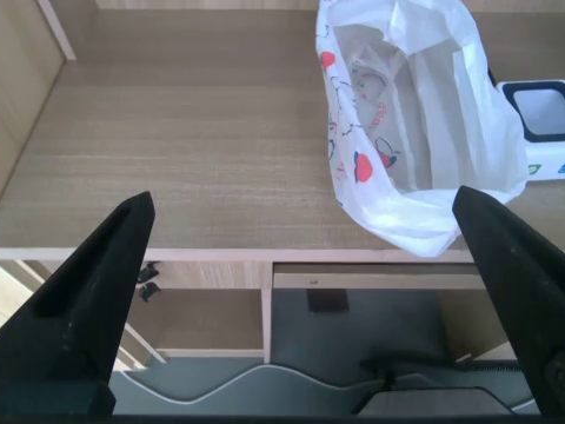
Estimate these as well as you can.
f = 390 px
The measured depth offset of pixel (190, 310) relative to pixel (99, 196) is fifty-three centimetres.
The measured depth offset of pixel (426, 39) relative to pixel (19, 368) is forty-three centimetres.
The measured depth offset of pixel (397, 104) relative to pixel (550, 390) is forty-six centimetres.
